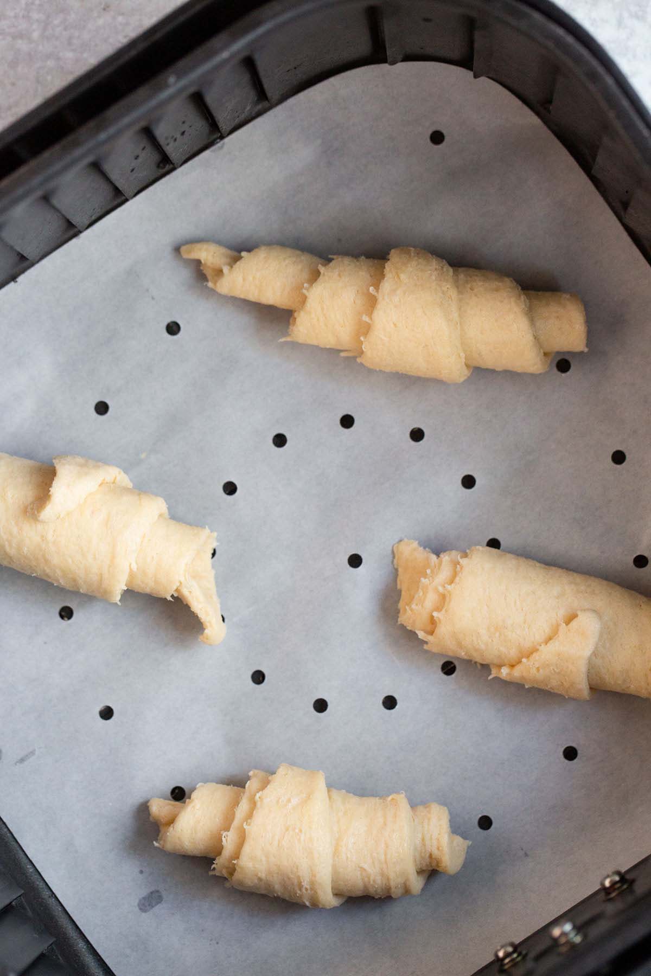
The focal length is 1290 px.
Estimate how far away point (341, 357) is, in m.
0.376
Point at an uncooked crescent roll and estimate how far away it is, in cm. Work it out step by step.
Location: (403, 309)
Edge pixels: (184, 257), (585, 341)
Size in pixels = √((585 - 184)² + (341 - 257)²) = 410 px
Actual size ≈ 11.3 cm
Depth = focal length × actual size / size in pixels = 1290 × 11.3 / 410 = 35.6 cm
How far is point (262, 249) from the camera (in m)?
0.363
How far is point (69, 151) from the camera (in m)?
0.313
